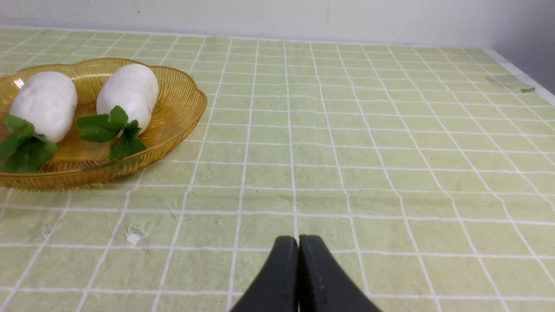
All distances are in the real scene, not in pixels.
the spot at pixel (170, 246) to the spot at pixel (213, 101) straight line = 25.4 cm
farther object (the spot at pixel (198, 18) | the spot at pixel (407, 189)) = the spot at pixel (198, 18)
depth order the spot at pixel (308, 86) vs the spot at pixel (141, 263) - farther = the spot at pixel (308, 86)
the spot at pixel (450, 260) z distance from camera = 30.9 cm
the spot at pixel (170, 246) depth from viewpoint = 30.4 cm
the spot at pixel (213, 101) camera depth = 51.2 cm
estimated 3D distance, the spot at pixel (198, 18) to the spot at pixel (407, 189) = 51.6 cm
